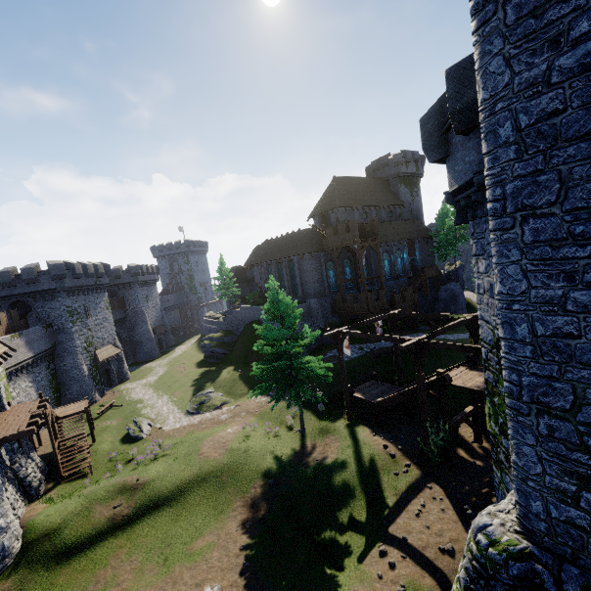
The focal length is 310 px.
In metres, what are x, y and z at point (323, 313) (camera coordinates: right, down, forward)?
(3.46, 2.28, 39.06)

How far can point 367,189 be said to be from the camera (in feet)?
168

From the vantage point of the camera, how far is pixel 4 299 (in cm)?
3509

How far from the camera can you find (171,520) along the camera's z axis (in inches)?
657

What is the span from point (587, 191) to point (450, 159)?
26.3ft

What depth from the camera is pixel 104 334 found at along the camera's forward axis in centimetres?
4295

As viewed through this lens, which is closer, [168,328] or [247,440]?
[247,440]

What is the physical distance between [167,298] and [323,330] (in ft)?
192

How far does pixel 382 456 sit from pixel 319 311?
22125 millimetres

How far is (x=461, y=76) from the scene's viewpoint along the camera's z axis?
29.5ft

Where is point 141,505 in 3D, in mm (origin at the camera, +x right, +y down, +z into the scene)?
(-8674, 11812, 17399)

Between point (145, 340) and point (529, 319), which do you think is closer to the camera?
point (529, 319)

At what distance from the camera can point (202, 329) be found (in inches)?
2553

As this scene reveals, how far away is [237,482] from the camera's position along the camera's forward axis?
59.7 ft

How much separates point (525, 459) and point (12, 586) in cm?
2084

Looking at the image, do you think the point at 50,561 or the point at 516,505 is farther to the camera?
the point at 50,561

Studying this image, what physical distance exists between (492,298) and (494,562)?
24.8 feet

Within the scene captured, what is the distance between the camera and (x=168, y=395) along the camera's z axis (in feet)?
119

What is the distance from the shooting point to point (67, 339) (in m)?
36.1

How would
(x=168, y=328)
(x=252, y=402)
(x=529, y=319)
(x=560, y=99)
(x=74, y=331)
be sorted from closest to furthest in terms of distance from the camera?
(x=560, y=99) → (x=529, y=319) → (x=252, y=402) → (x=74, y=331) → (x=168, y=328)

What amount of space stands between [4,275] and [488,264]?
1782 inches

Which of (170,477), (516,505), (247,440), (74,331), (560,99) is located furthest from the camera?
(74,331)

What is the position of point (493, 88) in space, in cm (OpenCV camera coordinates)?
(353, -369, 565)
